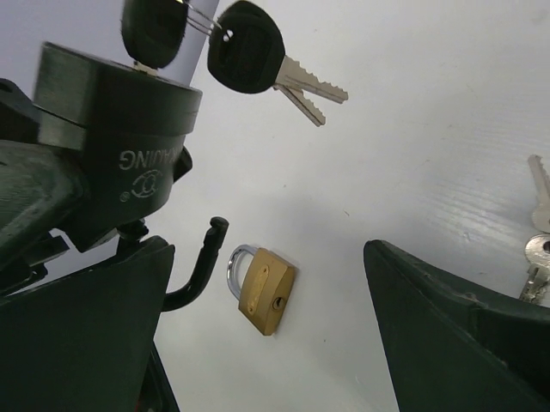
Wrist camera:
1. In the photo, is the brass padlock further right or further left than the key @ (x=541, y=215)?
Left
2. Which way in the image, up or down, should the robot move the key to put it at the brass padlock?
Down
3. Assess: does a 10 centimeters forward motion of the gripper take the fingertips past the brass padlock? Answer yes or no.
Yes
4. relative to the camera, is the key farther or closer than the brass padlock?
Closer
